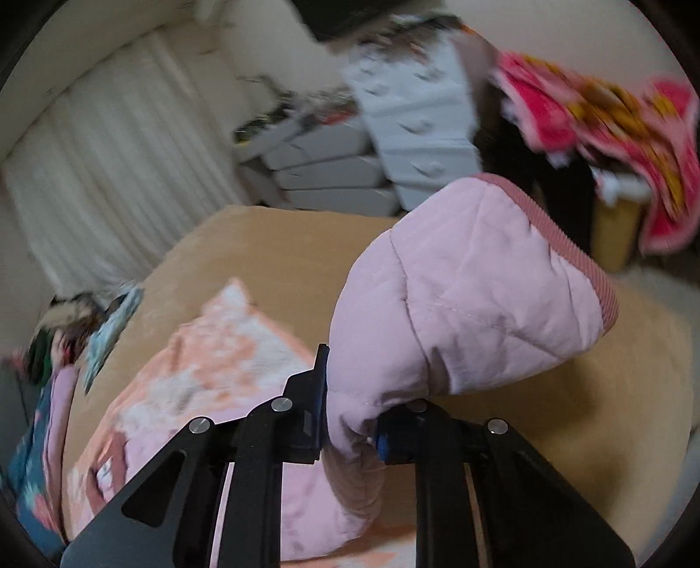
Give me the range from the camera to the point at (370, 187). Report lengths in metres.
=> 1.32 m
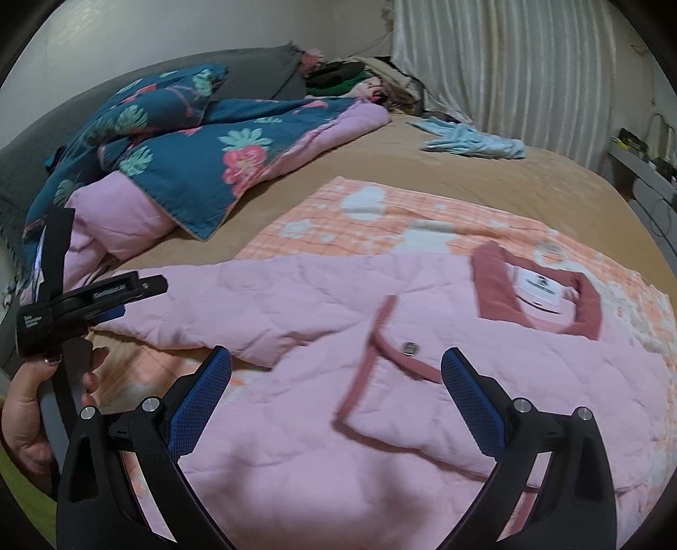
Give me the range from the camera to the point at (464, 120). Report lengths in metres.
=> 1.79 m
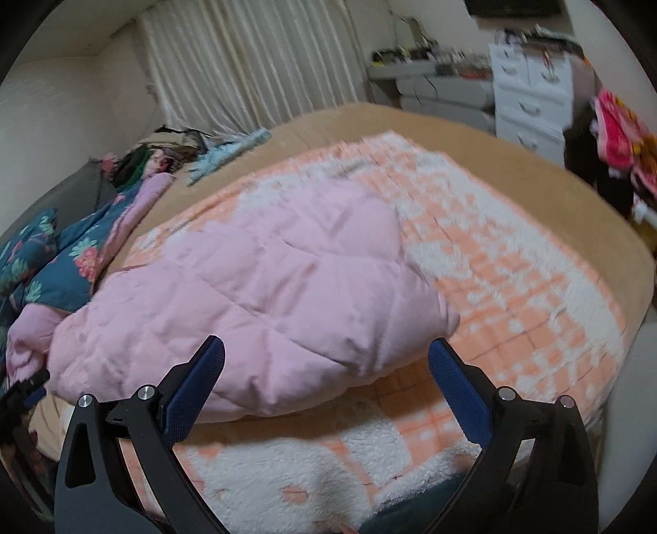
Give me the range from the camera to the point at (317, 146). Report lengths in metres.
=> 0.80 m
